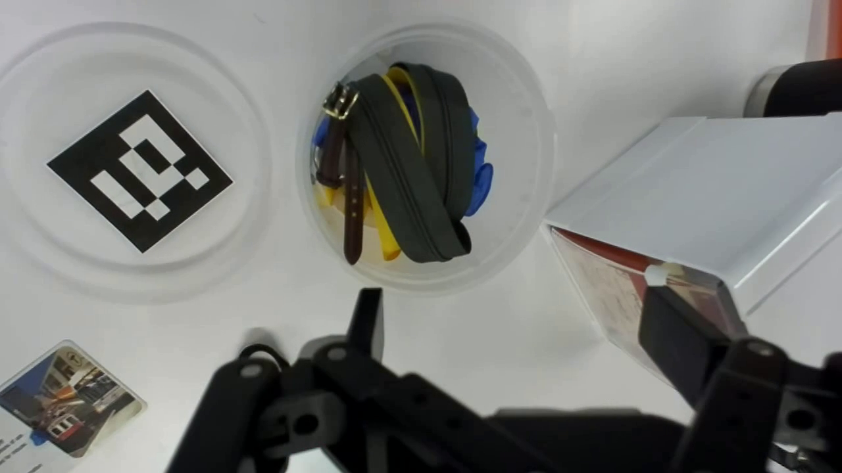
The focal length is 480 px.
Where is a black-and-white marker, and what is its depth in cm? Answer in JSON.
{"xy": [139, 168], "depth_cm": 24.0}
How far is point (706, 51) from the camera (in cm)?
33.5
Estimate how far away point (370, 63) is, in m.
0.263
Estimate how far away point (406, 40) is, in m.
0.265
